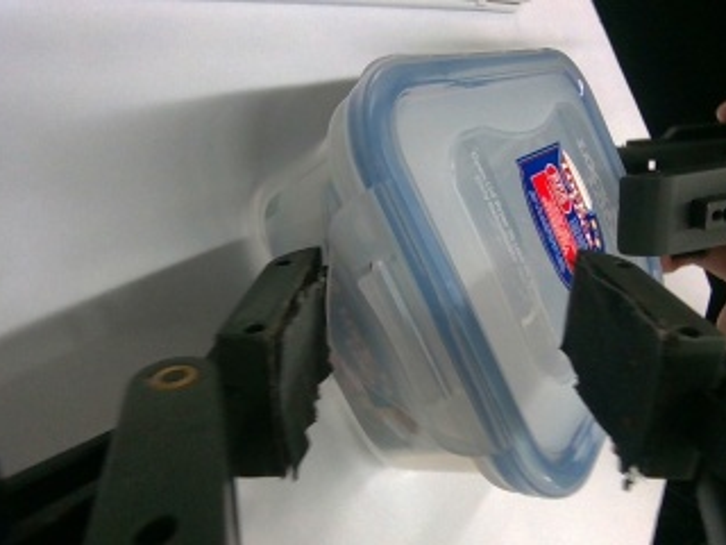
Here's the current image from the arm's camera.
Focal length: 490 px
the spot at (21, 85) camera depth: 9.8 centimetres
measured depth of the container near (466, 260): 9.2 centimetres
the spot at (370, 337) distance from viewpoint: 8.6 centimetres
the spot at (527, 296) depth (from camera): 9.2 centimetres
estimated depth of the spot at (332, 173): 8.6 centimetres
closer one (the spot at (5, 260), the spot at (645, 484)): the spot at (5, 260)
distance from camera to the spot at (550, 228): 11.3 centimetres
